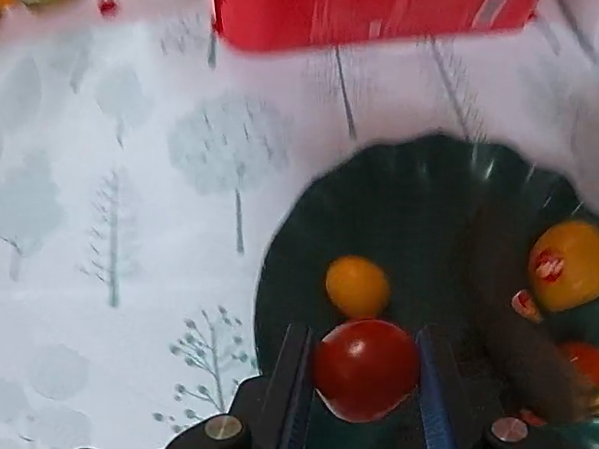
Where, right or left, would the dark green scalloped plate located at [396, 205] be in a left-right mirrored copy of the picture?
Answer: left
Hooking the dark green scalloped plate located at [396, 205] and towing it leftward across the picture would take it which way, toward the centre or away from the centre?
Answer: toward the centre
